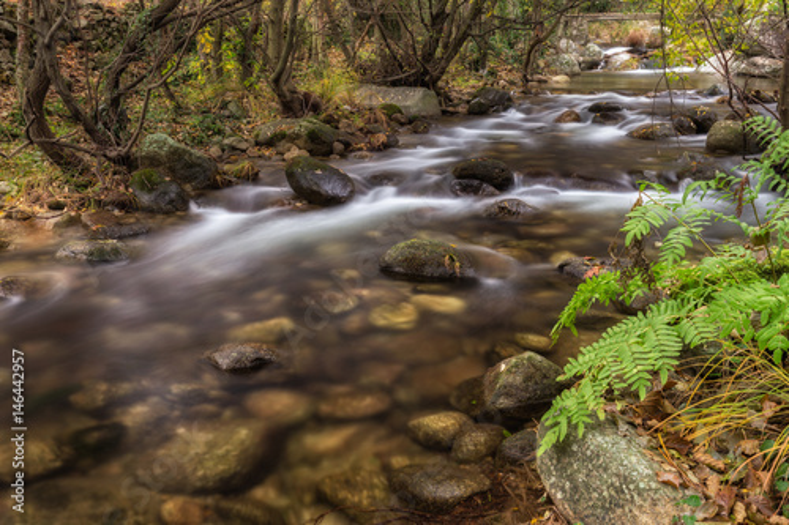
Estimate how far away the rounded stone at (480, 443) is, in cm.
328.7
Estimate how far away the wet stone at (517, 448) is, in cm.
315.2
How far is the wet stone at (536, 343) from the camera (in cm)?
449.2
